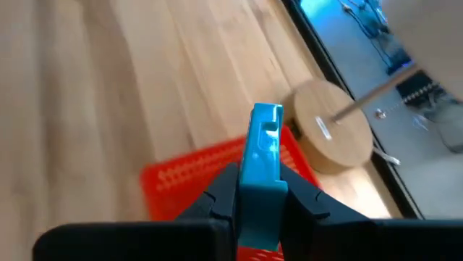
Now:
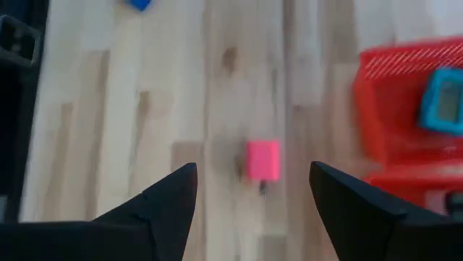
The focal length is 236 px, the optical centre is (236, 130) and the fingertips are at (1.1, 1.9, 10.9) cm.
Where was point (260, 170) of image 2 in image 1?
out of view
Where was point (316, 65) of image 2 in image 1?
[100, 182]
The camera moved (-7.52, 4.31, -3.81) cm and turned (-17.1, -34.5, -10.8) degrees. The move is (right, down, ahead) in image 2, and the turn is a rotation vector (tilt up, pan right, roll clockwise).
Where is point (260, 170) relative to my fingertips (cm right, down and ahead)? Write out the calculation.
Match in image 1: out of view, so can't triangulate
Depth ≈ 22.7 cm
Right of the camera = (x − centre x) × depth / focal length = (260 − 236) × 22.7 / 236 = 2.3 cm
Down from the camera = (y − centre y) × depth / focal length = (170 − 130) × 22.7 / 236 = 3.8 cm
Offset = (right, down, depth) − fingertips = (2.3, 3.8, 22.7) − (1.1, 1.9, 10.9) = (1.2, 1.9, 11.8) cm
If I closed now, would that point be between the fingertips? no
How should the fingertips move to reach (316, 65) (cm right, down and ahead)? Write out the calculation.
Match in image 1: (100, 182)
Lens distortion: small
Corrected for the turn = (100, 182) rotated by (17.1, 34.5, 10.8) degrees = (256, 97)
Disparity in x = 256 − 316 = -60 px
Pixels from centre = 256 − 236 = 20 px
Depth = (focal length × move right − pixels from centre × move ahead) / disparity = (236 × (-7.52) − 20 × (-3.81)) / (-60) = (-1774.72 − (-76.2)) / (-60) = -1698.52 / (-60) = 28.3 cm
Right of the camera = (x − centre x) × depth / focal length = (316 − 236) × 28.3 / 236 = 9.6 cm
Down from the camera = (y − centre y) × depth / focal length = (65 − 130) × 28.3 / 236 = -7.8 cm
Offset = (right, down, depth) − fingertips = (9.6, -7.8, 28.3) − (1.1, 1.9, 10.9) = (8.5, -9.7, 17.4) cm
If I closed now, would that point be between the fingertips? no
